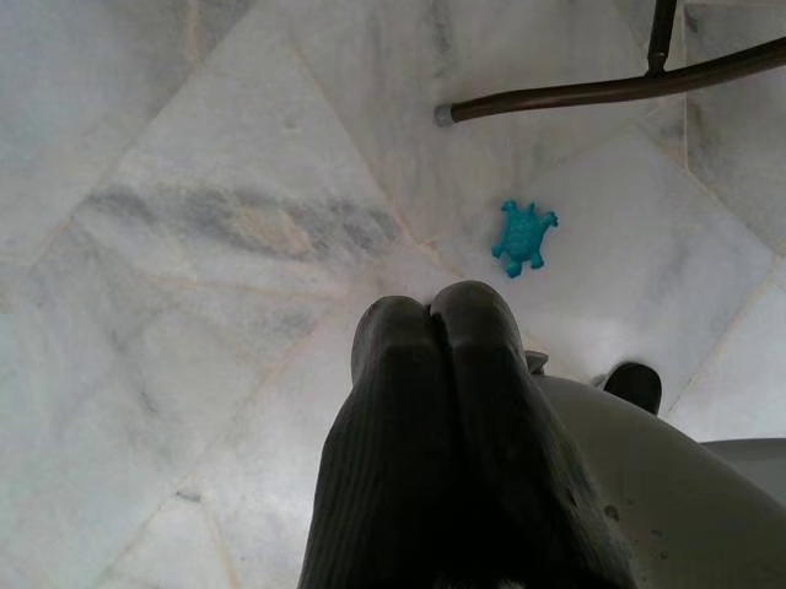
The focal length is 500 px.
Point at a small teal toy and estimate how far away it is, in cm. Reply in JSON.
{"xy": [523, 236], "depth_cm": 64.1}
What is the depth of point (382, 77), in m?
0.651
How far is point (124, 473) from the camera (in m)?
0.648
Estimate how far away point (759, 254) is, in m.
0.647
